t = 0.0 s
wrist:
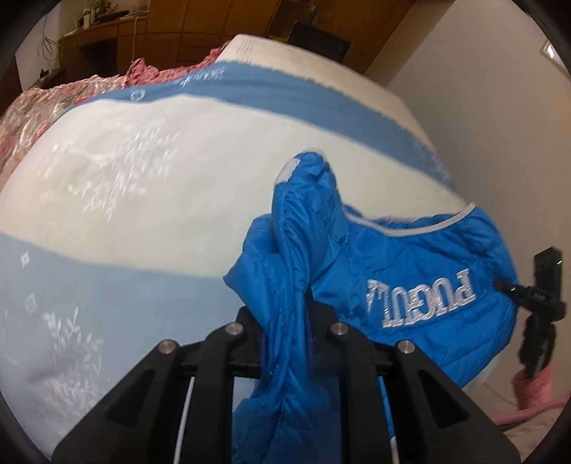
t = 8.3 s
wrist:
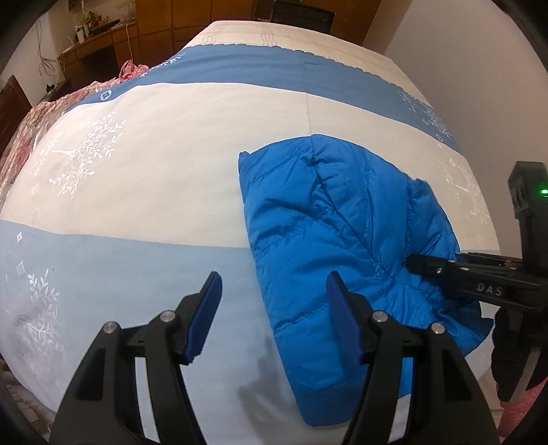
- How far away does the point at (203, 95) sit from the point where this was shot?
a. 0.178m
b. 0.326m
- b
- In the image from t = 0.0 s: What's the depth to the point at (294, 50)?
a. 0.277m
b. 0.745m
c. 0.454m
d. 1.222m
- b
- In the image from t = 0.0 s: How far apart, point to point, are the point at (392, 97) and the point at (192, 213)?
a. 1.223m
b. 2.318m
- a
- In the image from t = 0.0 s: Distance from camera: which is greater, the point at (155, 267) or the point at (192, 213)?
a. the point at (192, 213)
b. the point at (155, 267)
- a
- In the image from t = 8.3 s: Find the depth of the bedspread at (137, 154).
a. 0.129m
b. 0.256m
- b
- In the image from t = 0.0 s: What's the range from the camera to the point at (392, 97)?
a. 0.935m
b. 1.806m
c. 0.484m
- a
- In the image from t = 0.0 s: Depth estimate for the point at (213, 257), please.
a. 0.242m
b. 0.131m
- a
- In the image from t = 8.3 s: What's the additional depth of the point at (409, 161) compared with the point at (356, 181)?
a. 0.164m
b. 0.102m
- a
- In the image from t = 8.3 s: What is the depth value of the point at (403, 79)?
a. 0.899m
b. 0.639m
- b
